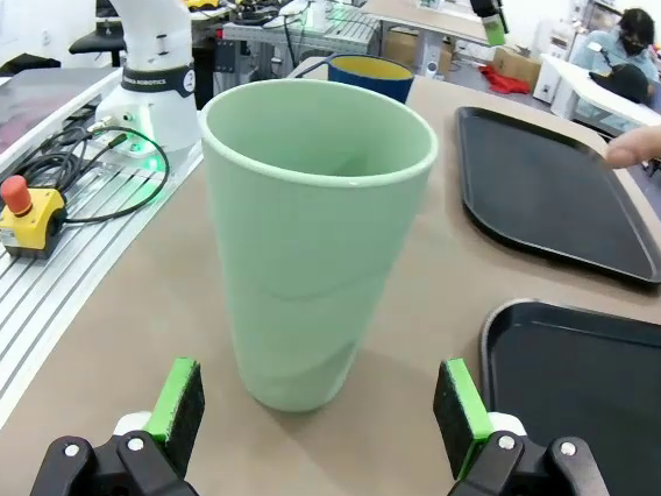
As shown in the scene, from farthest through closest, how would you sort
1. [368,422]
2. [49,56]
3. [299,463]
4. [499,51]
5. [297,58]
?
[499,51]
[49,56]
[297,58]
[368,422]
[299,463]

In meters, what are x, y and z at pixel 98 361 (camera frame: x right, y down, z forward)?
(-0.144, 0.071, 0.225)

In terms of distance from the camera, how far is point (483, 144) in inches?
20.77

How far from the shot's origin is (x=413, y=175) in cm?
12.6

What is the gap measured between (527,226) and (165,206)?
0.348 metres

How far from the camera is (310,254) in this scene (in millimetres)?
135

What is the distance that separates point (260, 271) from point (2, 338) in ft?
1.370

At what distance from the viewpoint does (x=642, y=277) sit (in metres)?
0.338

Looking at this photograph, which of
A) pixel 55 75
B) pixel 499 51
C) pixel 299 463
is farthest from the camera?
pixel 499 51

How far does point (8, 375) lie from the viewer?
33.2cm

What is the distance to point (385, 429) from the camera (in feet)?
0.725

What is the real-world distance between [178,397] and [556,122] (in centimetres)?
79.8

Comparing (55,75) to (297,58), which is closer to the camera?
(55,75)

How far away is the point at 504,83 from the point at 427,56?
9.303 ft

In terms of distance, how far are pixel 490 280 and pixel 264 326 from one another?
22.5 cm

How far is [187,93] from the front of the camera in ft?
2.065

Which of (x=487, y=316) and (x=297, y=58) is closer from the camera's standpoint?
(x=487, y=316)

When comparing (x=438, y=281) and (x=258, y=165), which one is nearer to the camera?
(x=258, y=165)

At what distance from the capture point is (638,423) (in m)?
0.226

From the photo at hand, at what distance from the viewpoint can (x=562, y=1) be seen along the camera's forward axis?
11.929 feet

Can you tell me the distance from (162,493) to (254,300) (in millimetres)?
96

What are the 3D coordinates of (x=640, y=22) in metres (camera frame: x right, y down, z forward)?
(1.545, -1.111, 1.429)

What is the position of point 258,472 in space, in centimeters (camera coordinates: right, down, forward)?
(-3.6, 11.6, 19.3)
